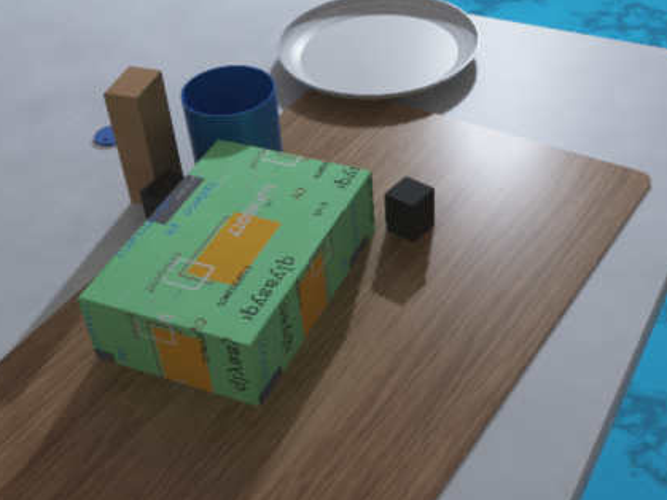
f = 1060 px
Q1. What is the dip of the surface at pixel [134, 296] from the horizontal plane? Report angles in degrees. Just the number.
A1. 0

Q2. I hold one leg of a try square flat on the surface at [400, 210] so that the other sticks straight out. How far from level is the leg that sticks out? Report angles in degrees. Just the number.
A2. 1

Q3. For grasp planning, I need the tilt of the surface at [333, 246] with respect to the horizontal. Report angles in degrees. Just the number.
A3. 90

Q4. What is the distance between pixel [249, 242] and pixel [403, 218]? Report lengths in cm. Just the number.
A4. 13

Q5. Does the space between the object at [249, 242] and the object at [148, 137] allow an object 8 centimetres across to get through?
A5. no

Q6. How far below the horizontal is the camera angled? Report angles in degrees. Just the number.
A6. 40

